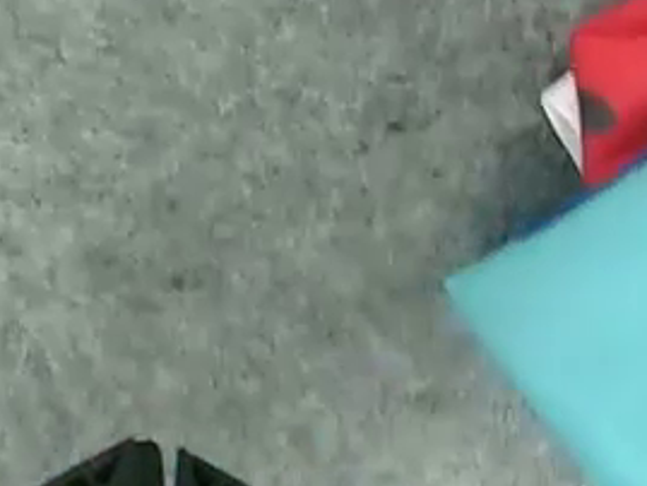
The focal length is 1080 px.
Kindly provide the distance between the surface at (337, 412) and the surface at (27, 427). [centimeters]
Estimated: 6.9 centimeters.
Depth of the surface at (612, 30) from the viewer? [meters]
That's 0.203 meters.
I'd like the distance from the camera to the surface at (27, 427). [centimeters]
23.4 centimeters or so.
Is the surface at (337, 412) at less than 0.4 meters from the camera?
Yes
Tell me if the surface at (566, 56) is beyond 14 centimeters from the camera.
Yes
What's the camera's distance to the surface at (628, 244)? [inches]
Somewhere near 7.9 inches.
